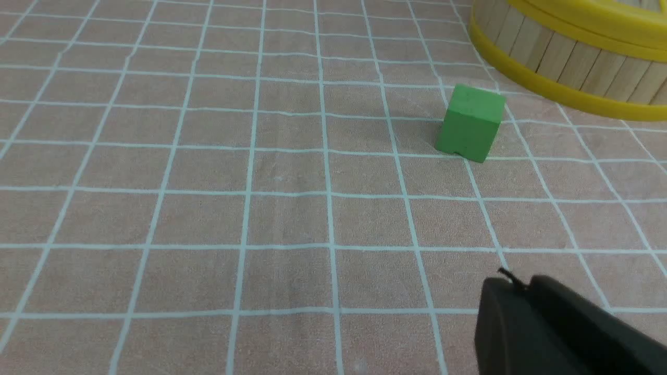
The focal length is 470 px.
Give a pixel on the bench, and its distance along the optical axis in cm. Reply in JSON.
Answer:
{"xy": [208, 219], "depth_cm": 27.2}

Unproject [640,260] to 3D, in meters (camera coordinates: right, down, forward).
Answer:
(0.179, 0.040, 0.278)

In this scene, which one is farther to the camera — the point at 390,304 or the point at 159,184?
the point at 159,184

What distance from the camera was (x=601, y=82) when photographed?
36.9cm

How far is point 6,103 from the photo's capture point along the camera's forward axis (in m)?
0.322

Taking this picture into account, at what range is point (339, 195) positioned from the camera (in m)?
0.295

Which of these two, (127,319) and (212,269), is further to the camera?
(212,269)

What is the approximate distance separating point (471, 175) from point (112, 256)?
225 millimetres

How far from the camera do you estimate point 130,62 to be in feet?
1.216

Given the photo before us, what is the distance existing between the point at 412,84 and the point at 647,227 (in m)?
0.197

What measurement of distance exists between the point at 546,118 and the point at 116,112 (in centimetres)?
32.2

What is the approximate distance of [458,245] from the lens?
275 millimetres

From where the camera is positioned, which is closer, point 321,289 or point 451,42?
point 321,289

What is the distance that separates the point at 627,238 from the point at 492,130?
0.343 ft

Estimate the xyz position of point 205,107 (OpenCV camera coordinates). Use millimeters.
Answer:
(-95, -63, 343)

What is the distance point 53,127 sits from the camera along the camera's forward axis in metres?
0.312

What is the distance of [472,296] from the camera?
250 mm

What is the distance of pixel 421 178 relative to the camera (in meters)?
0.313
